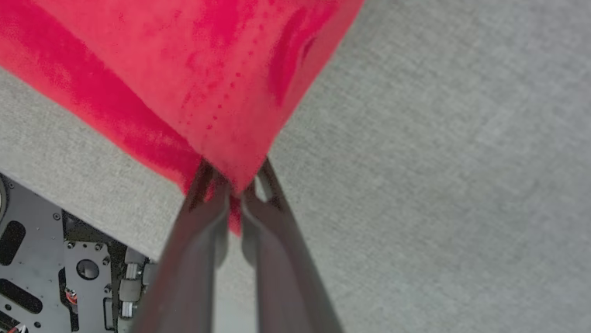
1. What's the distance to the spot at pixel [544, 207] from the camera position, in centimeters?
Somewhere near 15.3 centimeters.
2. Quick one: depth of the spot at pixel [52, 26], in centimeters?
11.9 centimeters from the camera.
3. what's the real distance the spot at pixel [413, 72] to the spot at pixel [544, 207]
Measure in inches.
Best guess: 2.8 inches.
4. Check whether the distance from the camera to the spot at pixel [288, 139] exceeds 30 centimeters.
no
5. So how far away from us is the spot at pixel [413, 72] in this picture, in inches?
About 5.1 inches from the camera.
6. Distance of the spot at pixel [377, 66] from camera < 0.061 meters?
no
